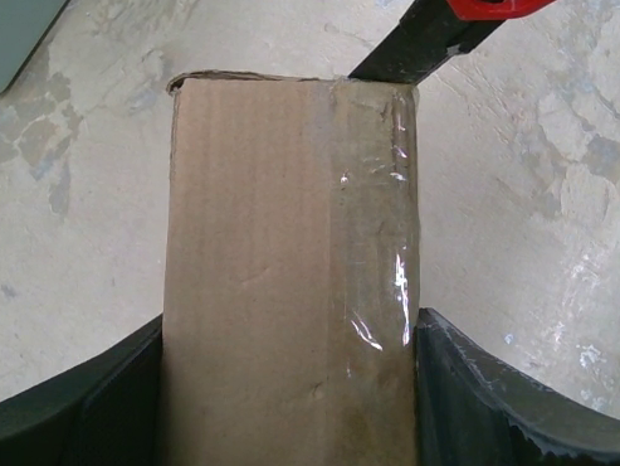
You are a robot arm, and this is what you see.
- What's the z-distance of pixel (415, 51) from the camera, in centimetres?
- It's 12.2 centimetres away.
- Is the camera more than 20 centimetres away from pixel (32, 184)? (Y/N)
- Y.
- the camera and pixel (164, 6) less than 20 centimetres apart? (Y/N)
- N.
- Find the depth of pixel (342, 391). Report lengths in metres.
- The camera is 0.122 metres from pixel (342, 391).
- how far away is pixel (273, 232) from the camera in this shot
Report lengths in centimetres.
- I'd say 12.5 centimetres.
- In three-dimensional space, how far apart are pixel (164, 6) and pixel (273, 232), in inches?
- About 11.1 inches.
